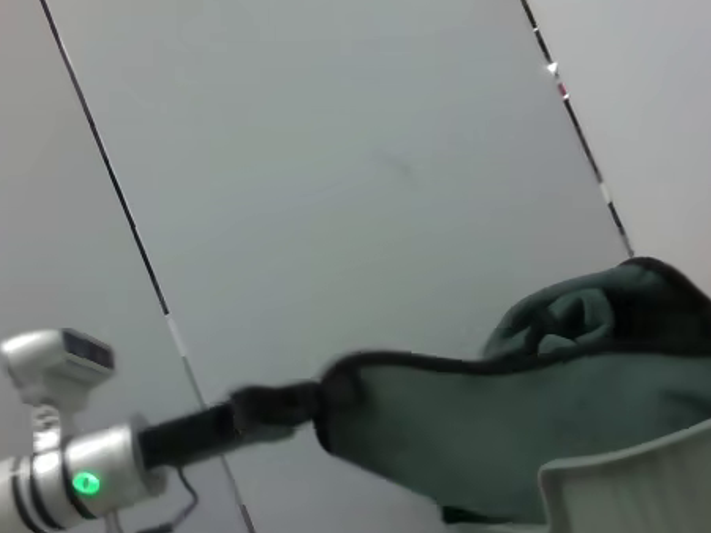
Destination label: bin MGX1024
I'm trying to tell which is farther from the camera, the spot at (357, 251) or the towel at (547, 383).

Between the spot at (357, 251) and the towel at (547, 383), the greater distance from the camera belongs to the spot at (357, 251).

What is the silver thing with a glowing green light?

A robot arm

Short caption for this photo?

Robot arm holding a dark green cloth

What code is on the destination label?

MGX1024

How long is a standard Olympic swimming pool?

50 metres

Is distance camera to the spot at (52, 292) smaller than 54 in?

yes

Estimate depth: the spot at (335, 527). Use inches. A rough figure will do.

From the lens, the spot at (335, 527) is about 29 in away.

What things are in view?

Robot arm, green cloth, pale container, panelled surface

